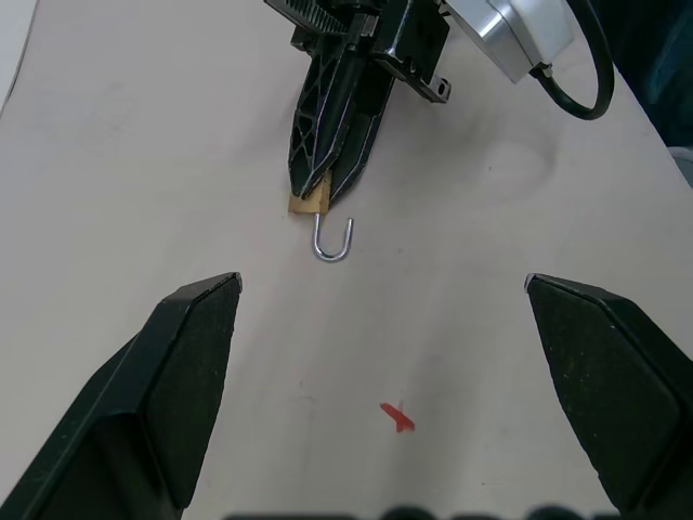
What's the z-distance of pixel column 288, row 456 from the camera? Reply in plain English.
Pixel column 288, row 456 appears at a camera distance of 16.1 centimeters.
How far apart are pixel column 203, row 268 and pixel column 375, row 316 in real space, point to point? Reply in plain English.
Measured in 3D, the distance from pixel column 203, row 268 to pixel column 375, row 316 is 8.2 centimeters.
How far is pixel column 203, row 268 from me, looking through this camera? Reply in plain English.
The camera sees pixel column 203, row 268 at a depth of 19.8 centimeters.
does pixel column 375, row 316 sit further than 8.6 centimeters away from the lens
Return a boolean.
true
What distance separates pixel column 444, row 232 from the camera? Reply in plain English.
From the viewpoint of this photo, pixel column 444, row 232 is 19.8 centimeters away.
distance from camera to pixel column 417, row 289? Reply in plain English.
From where the picture was taken, pixel column 417, row 289 is about 18.7 centimeters away.
